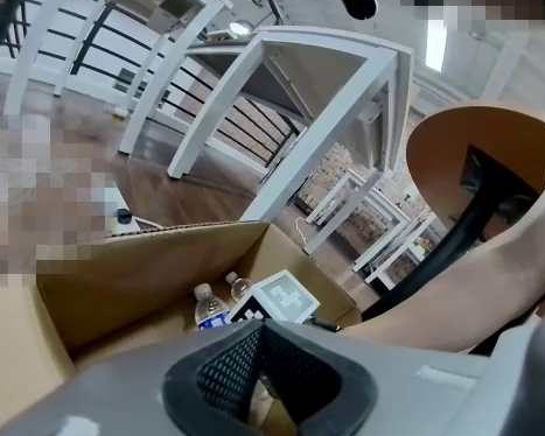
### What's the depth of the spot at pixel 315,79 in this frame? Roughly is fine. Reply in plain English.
The camera is 0.65 m from the spot at pixel 315,79.

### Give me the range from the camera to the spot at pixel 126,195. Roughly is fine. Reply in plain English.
The spot at pixel 126,195 sits about 0.42 m away.

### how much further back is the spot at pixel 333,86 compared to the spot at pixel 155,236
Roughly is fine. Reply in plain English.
The gap is 0.49 m.

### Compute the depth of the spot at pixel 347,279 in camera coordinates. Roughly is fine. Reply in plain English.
Maybe 1.23 m.

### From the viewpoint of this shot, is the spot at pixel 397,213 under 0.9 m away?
No.

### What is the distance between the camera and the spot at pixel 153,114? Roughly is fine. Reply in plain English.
About 1.30 m.

